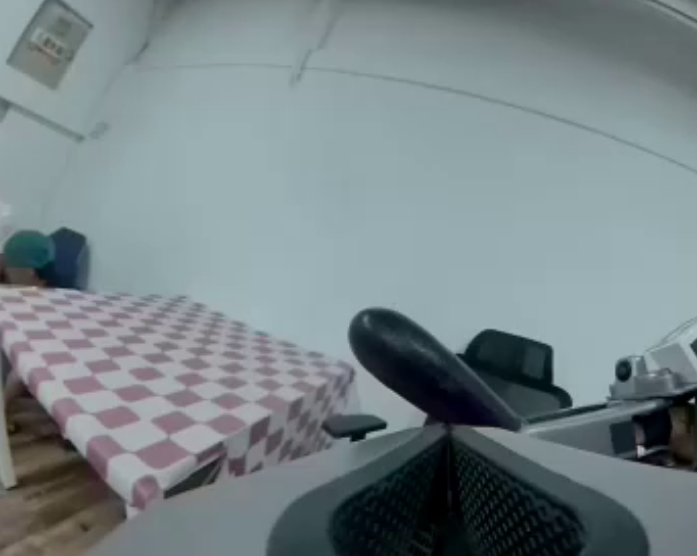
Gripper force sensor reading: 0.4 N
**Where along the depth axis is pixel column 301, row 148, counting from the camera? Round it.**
5 feet

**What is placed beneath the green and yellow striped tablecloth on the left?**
The cloth is not green and yellow striped; it is checkered in white and a reddish-pink shade.

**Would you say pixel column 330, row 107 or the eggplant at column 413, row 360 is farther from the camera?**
pixel column 330, row 107

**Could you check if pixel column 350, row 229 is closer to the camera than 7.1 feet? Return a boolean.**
true

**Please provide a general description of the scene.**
The image shows an indoor room with a large, plain pale wall and a wood-patterned floor. A table covered with a checkered cloth stands to the left, while a dark office chair and some grey equipment are visible to the right. In the foreground, a dark, elongated, rounded object resembling an eggplant is seen at the tips of the gripper.

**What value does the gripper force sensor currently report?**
The sensor reports 0.4 N.

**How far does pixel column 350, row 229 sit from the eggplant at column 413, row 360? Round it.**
4 feet

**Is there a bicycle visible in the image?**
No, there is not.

